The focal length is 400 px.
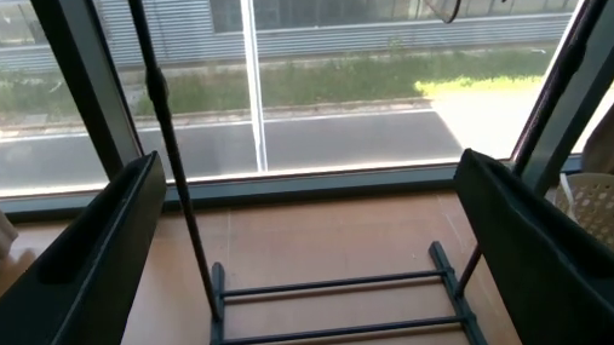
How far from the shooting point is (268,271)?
0.735 meters

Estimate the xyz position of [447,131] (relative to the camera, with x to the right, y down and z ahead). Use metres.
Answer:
(0.335, -0.098, 0.967)

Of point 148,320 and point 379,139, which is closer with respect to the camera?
point 148,320

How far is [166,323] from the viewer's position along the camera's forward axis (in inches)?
24.82

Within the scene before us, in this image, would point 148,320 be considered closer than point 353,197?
Yes

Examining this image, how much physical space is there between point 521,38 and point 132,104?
0.802m

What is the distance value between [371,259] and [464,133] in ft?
1.414

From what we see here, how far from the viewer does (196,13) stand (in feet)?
2.292

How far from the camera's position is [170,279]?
70.4 centimetres

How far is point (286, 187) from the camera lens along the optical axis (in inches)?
35.89

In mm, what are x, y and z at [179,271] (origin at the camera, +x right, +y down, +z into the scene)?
(-238, 186, 724)

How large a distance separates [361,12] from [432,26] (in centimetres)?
15.3

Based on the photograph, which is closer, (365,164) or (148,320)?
(148,320)

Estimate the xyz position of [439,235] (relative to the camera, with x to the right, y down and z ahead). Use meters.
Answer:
(0.268, 0.129, 0.817)

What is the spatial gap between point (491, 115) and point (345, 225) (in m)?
0.457

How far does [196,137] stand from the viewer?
0.866 meters

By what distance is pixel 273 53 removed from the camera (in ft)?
2.505

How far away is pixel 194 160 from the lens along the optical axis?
0.898m

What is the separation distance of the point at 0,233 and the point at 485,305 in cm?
93.3

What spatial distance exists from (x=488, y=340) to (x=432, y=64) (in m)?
0.538

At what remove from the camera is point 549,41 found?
0.854 m
